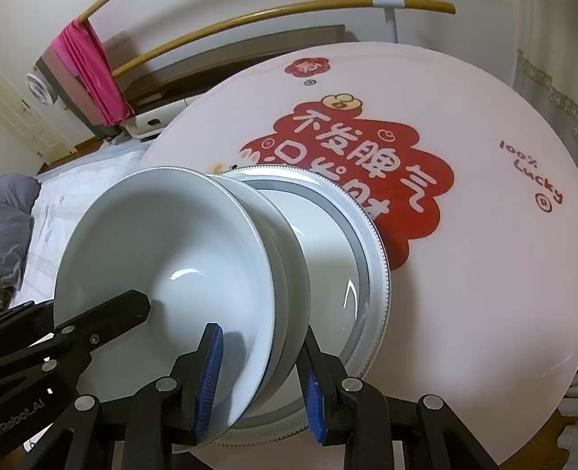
1. Depth of the surface at [40, 157] from the viewer? No need to be exact. Don't use digits.
two hundred forty-four centimetres
2. Quick one: the surface at [359, 266] or the surface at [40, 256], which is farther out from the camera?
the surface at [40, 256]
3. Give me the range from the camera to the surface at [159, 234]. No need to be exact. Don't use digits.
thirteen centimetres
4. Which one is less deep in the scene, the surface at [181, 323] or the surface at [200, 49]?
the surface at [181, 323]
